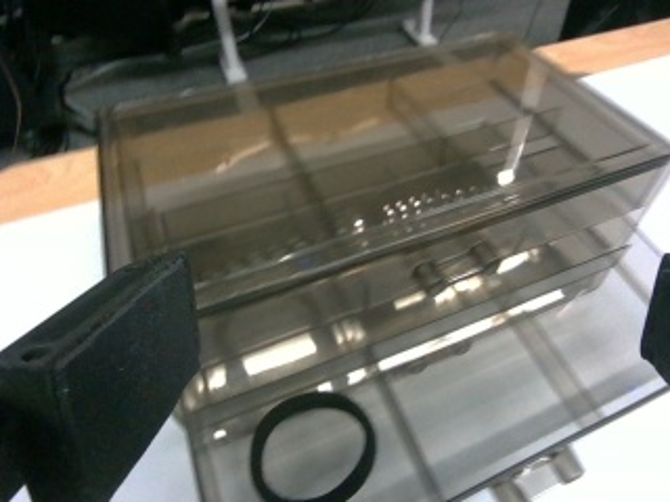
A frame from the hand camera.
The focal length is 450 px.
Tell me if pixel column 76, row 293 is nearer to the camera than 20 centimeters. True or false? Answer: False.
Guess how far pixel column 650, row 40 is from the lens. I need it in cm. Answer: About 50.2 centimeters.
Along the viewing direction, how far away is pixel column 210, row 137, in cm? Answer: About 22.3 centimeters.
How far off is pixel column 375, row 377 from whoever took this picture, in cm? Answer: About 23.3 centimeters.
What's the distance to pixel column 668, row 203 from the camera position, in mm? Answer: About 305 millimeters.
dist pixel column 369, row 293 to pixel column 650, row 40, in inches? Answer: About 22.0 inches.
